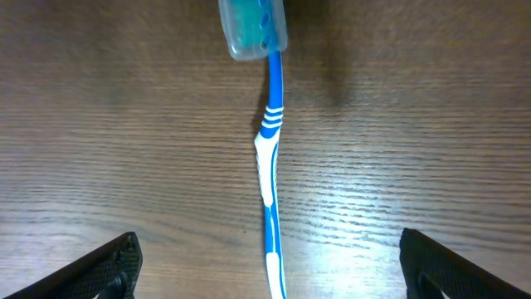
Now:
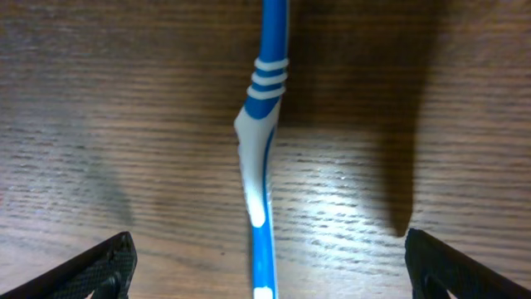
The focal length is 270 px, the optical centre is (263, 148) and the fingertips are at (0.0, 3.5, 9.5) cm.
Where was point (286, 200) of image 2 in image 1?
[286, 191]
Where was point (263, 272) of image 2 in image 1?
[272, 247]
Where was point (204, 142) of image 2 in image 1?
[233, 153]
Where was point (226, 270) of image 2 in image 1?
[246, 245]
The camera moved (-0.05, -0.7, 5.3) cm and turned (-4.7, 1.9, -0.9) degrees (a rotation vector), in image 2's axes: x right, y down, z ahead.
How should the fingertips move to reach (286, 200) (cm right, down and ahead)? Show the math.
Same point in image 1: (286, 191)
Lens distortion: small
With the camera's turn undone = (286, 191) rotated by (4.7, -1.9, 0.9) degrees = (276, 169)
Parallax in y = 169 − 200 = -31 px
Pixels from centre = 169 − 148 = 21 px
Depth = (focal length × move down − pixels from centre × move ahead) ÷ parallax = (270 × (-0.7) − 21 × 5.3) ÷ (-31) = (-189 − 111.3) ÷ (-31) = -300.3 ÷ (-31) = 9.7 cm
Right of the camera = (x − centre x) × depth ÷ focal length = (286 − 263) × 9.7 ÷ 270 = 0.8 cm
Down from the camera = (y − centre y) × depth ÷ focal length = (200 − 148) × 9.7 ÷ 270 = 1.9 cm
From the fingertips = (right, down, depth) − fingertips = (0.8, 1.9, 9.7) − (0.0, 3.5, 9.5) = (0.8, -1.6, 0.2) cm
Between the fingers? maybe
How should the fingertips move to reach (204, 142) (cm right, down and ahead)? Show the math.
Same point in image 1: (233, 153)
Lens distortion: small
With the camera's turn undone = (233, 153) rotated by (4.7, -1.9, 0.9) degrees = (224, 130)
Parallax in x = 224 − 204 = 20 px
Pixels from centre = 224 − 263 = -39 px
Depth = (focal length × move right − pixels from centre × move ahead) ÷ parallax = (270 × (-0.05) − (-39) × 5.3) ÷ 20 = (-13.5 − (-206.7)) ÷ 20 = 193.2 ÷ 20 = 9.7 cm
Right of the camera = (x − centre x) × depth ÷ focal length = (204 − 263) × 9.7 ÷ 270 = -2.1 cm
Down from the camera = (y − centre y) × depth ÷ focal length = (142 − 148) × 9.7 ÷ 270 = -0.2 cm
From the fingertips = (right, down, depth) − fingertips = (-2.1, -0.2, 9.7) − (0.0, 3.5, 9.5) = (-2.1, -3.7, 0.2) cm
Between the fingers? no
